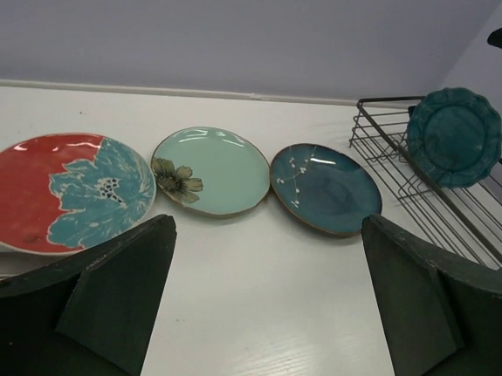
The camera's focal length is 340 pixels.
Should the end effector go left or right so it's aligned with the brown flower?
Answer:
From what I can see, left.
Would the gripper still be short of the brown flower after advancing 10 cm in the direction it points?
Answer:
yep
